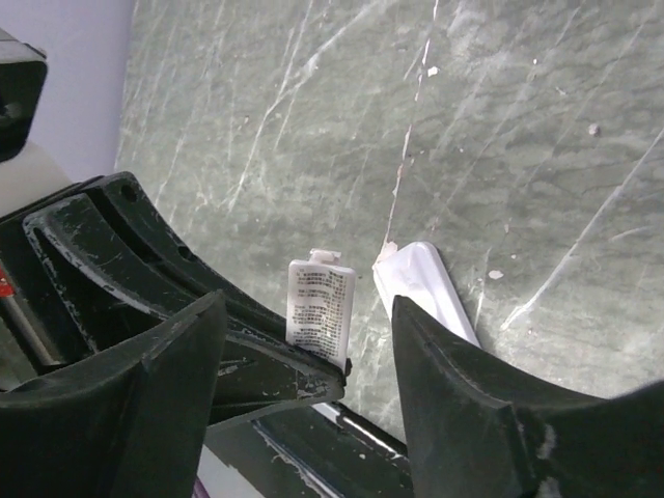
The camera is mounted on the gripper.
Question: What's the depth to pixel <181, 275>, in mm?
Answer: 171 mm.

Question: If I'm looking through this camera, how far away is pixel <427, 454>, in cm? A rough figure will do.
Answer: 10 cm.

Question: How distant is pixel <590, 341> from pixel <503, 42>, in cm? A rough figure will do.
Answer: 18 cm.

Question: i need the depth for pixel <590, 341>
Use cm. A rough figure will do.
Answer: 24 cm.

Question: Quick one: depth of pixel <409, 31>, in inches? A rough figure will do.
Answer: 12 in.

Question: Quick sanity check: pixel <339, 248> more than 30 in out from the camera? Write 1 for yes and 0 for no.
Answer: 0

